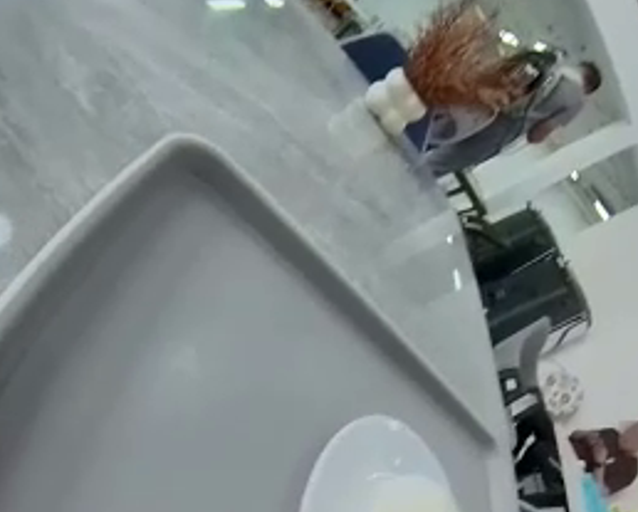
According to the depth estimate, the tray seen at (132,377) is 12 cm from the camera.
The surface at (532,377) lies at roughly 149 cm from the camera.
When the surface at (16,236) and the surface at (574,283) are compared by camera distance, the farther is the surface at (574,283).
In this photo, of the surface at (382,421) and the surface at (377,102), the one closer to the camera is the surface at (382,421).
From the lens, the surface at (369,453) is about 18 cm away.
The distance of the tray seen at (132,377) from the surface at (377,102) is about 61 cm.
